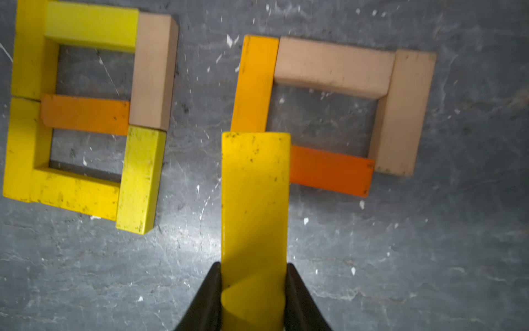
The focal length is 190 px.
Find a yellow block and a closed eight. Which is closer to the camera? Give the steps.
Yellow block: at (253, 200), depth: about 7.9 cm
Closed eight: at (86, 114), depth: about 16.9 cm
Depths: 7.9 < 16.9
Closer: yellow block
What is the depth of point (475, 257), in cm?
15.9
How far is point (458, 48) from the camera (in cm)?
15.4
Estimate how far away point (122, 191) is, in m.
0.17
